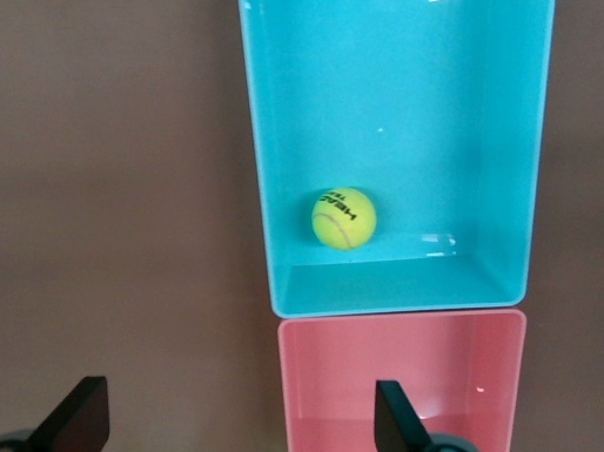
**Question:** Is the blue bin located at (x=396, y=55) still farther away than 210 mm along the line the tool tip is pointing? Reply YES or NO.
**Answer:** YES

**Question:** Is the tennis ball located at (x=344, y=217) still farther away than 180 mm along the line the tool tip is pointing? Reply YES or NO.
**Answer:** YES

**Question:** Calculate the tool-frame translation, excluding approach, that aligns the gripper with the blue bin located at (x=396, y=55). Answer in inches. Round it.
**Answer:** 5 to the right / 8 up

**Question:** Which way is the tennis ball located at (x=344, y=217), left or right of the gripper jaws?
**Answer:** right

